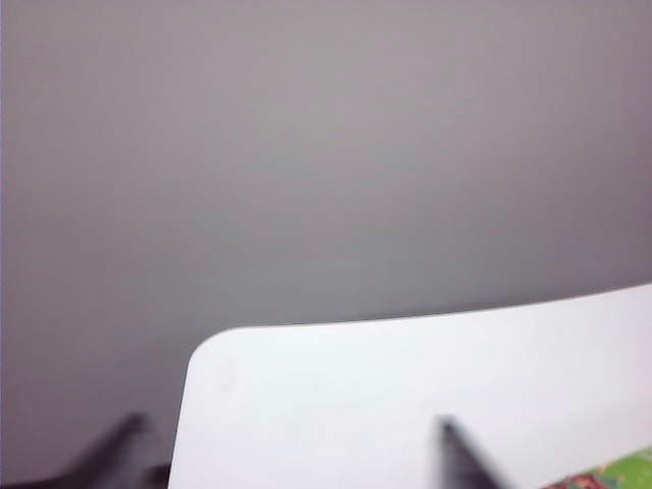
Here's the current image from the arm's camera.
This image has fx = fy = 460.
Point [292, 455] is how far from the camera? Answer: About 37.3 cm from the camera.
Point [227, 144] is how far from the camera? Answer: About 70.3 cm from the camera.
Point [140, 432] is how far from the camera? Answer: About 9.3 cm from the camera.
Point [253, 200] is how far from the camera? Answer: About 75.8 cm from the camera.
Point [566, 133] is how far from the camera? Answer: About 77.5 cm from the camera.
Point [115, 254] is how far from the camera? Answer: About 77.6 cm from the camera.
